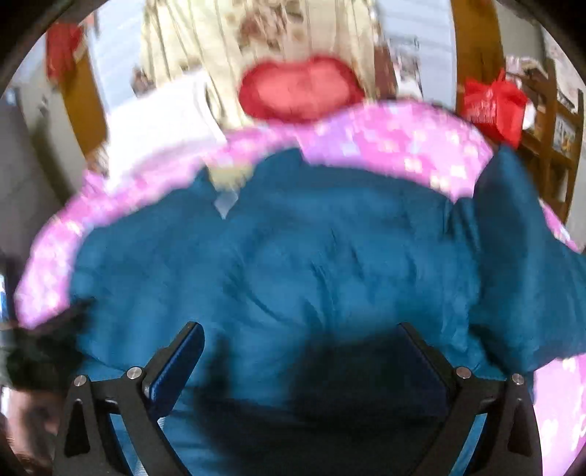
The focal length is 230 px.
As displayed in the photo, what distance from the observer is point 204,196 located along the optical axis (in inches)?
10.96

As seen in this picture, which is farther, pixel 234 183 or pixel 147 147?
pixel 147 147

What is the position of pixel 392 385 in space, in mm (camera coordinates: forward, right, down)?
(116, 60, 78)

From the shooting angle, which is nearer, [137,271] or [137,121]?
[137,271]

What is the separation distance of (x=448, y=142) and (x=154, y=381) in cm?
57.4

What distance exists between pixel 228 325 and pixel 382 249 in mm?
139

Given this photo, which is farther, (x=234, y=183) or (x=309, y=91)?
(x=309, y=91)

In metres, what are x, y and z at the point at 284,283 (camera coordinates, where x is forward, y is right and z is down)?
(0.179, -0.008, 0.019)

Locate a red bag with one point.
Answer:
[491,106]

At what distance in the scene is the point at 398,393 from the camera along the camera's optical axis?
0.11m

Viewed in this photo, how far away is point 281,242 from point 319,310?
7.6 centimetres

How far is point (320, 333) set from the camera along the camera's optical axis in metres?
0.15

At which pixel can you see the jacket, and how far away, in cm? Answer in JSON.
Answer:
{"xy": [311, 256], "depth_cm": 19.3}

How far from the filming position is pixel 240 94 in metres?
0.66

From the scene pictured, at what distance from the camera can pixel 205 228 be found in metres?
0.23

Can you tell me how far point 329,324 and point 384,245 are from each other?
87 millimetres

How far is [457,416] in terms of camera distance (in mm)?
42

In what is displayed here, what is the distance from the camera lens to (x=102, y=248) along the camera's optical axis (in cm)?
23.7

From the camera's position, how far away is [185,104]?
0.53m
